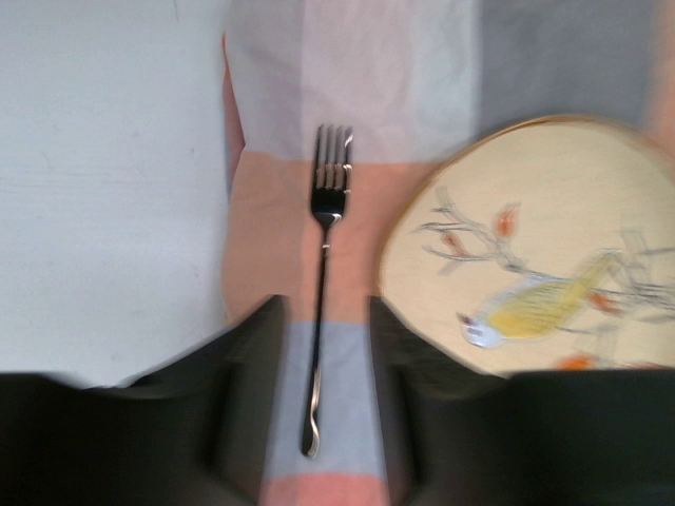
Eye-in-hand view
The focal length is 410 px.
the spot at column 421, row 171 camera distance: 0.247 metres
camera-to-spot at column 537, row 230 distance: 0.252 metres
estimated depth of the spot at column 561, row 160: 0.242 metres
the spot at column 264, row 403 distance from viewpoint: 0.110 metres
estimated depth of the spot at column 623, row 288: 0.252 metres
Euclidean distance the spot at column 537, row 230 to the spot at column 338, row 423: 0.176 metres
